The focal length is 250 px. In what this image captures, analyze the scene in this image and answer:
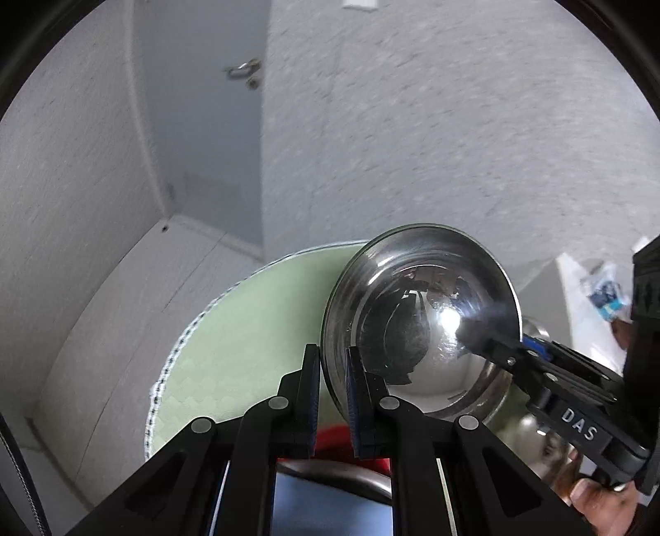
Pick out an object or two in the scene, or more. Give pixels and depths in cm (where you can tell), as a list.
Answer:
- shiny steel bowl (421, 322)
- round green mat (248, 330)
- grey door (206, 136): 87.3 cm

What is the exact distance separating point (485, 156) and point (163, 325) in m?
1.56

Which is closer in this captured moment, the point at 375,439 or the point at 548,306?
the point at 375,439

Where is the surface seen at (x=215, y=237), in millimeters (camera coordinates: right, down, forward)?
(-692, -279, 1450)

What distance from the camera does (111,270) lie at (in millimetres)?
1221

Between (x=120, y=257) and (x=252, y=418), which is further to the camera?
(x=120, y=257)

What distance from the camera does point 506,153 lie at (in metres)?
0.44

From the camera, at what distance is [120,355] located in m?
1.03

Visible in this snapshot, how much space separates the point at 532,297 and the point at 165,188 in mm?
1916

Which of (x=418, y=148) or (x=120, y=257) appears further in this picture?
(x=120, y=257)

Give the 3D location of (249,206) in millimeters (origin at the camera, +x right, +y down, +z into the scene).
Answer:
(-361, -349, 1100)

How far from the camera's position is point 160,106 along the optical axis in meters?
0.81

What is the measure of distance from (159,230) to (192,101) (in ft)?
3.54

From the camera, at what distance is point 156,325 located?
118.6cm

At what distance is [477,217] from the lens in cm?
60.1

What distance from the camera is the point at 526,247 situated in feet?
1.88

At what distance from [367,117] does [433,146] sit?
177mm

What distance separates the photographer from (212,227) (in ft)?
4.53
